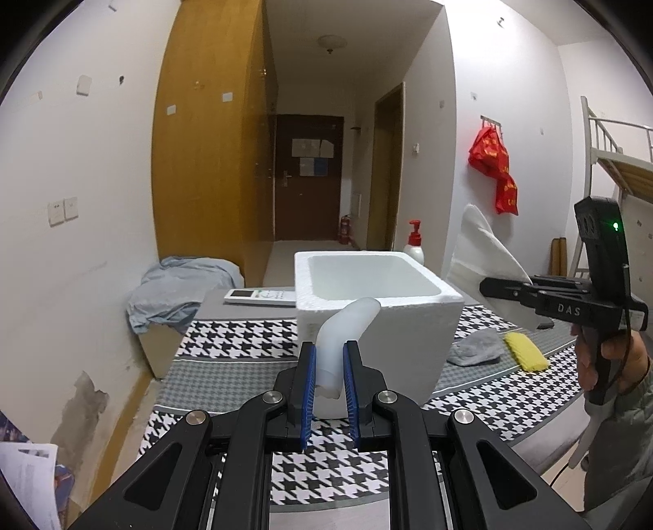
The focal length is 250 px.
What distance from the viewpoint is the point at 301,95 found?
308.0 cm

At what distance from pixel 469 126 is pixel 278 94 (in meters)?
3.144

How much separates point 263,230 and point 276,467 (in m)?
2.492

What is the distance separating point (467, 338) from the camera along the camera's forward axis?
41.6 cm

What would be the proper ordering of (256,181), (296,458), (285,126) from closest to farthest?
(296,458) → (256,181) → (285,126)

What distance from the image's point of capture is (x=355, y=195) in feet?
11.652

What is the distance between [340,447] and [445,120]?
5.954 feet

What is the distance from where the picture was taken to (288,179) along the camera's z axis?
363.0cm

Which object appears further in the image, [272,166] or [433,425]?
[272,166]

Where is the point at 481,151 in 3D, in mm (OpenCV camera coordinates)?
(928, -804, 1163)

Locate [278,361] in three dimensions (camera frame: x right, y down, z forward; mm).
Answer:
(-80, 123, 383)

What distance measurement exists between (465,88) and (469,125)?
0.910 feet

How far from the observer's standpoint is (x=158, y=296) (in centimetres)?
103.9

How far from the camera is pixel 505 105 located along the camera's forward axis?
1116 mm

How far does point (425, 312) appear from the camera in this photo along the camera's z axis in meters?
0.231

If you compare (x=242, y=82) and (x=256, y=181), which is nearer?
(x=242, y=82)

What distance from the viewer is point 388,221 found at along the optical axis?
2.738m

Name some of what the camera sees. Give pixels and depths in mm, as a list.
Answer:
- white foam box (408, 322): 233 mm
- black-and-white checked table cover (245, 338): 430 mm
- yellow sponge (525, 352): 354 mm
- grey rag (478, 347): 392 mm
